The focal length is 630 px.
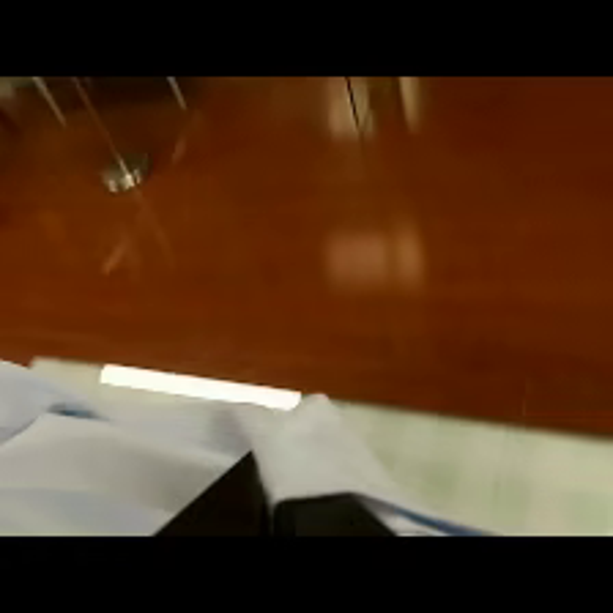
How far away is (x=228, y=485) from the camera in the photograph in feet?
0.527
